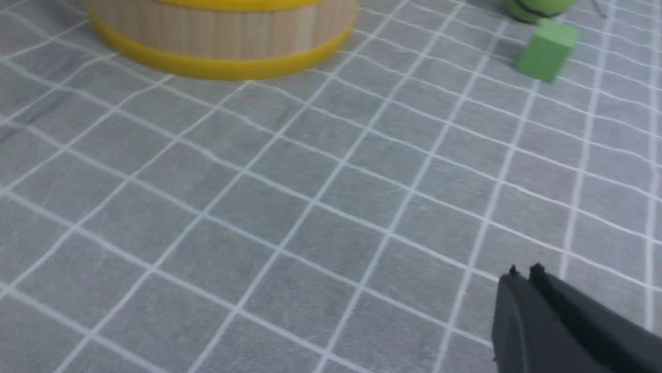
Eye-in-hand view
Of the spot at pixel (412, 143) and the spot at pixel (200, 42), the spot at pixel (200, 42) is higher.
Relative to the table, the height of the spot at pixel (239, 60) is 1.5 centimeters.
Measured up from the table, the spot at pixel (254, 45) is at 2.7 centimeters.
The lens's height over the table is 20.8 centimeters.
